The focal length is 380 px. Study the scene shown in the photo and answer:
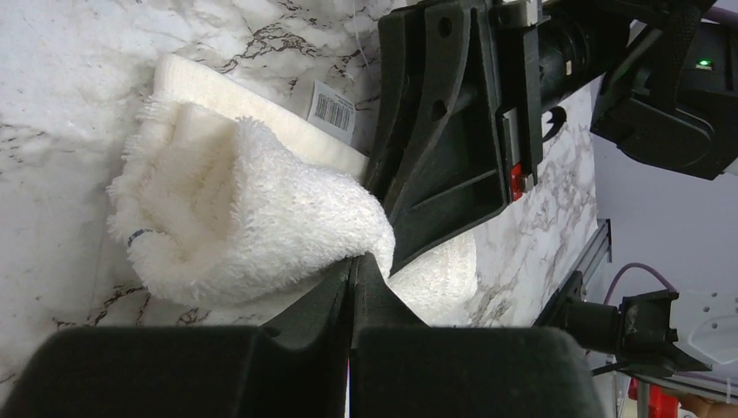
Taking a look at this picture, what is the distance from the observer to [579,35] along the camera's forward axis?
19.5 cm

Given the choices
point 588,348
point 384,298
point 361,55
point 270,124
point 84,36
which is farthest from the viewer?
point 588,348

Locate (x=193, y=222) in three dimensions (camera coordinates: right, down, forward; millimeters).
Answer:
(-57, 3, 120)

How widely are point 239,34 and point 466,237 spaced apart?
0.144m

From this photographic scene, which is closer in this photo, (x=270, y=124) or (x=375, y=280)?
(x=375, y=280)

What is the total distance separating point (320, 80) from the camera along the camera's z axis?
0.633ft

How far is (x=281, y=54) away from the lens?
0.175 meters

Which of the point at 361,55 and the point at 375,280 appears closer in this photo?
the point at 375,280

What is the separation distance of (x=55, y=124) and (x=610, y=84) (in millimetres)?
261

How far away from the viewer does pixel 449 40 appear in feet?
0.501

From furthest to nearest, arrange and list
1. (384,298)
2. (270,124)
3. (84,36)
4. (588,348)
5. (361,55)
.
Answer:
(588,348) → (361,55) → (270,124) → (84,36) → (384,298)

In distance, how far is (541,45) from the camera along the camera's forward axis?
18.4 centimetres

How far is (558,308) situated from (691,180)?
356 millimetres

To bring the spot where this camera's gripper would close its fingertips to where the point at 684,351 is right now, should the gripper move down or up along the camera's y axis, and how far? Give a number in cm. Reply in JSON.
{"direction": "down", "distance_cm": 12.5}

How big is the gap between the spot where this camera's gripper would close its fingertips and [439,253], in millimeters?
58

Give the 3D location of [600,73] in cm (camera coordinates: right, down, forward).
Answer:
(13.3, -8.2, 21.8)

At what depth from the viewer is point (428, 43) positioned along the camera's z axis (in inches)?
6.33

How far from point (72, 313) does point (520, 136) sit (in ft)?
0.628

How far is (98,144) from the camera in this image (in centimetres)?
12.3

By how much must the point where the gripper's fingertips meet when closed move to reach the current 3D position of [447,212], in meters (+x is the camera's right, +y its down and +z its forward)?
(0.045, -0.019, 0.040)

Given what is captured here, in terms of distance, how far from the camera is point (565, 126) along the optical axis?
52.0cm

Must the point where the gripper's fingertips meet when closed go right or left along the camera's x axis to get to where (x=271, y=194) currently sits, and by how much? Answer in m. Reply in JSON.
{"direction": "left", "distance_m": 0.024}

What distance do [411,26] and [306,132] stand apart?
6.9cm

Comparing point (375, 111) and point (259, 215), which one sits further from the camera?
point (375, 111)

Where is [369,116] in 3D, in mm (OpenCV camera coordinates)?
(-2, -57, 221)

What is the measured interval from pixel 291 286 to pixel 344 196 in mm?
35

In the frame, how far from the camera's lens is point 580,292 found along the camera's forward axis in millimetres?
561
